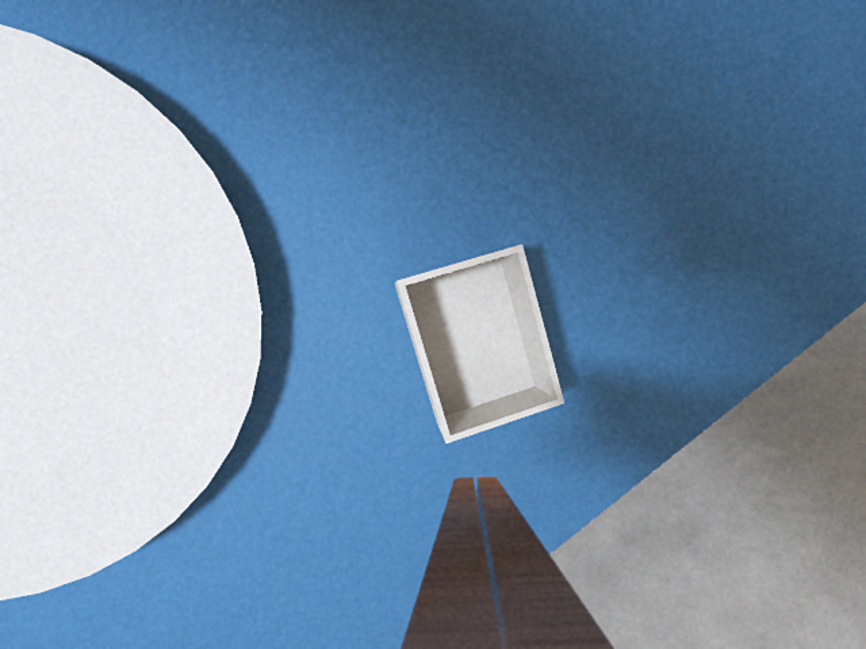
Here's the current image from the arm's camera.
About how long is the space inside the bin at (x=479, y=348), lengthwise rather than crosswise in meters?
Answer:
0.08 meters.
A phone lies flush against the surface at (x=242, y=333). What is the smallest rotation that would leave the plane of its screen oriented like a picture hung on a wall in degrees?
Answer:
71 degrees.
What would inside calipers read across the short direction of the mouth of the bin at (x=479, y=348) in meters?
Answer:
0.06 meters.
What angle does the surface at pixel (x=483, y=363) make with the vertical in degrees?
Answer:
90 degrees.
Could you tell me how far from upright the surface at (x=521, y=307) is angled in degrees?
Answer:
0 degrees.
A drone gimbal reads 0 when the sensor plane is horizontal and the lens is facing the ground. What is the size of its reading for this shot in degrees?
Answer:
8 degrees.
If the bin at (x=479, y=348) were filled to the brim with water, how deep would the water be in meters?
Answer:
0.03 meters.
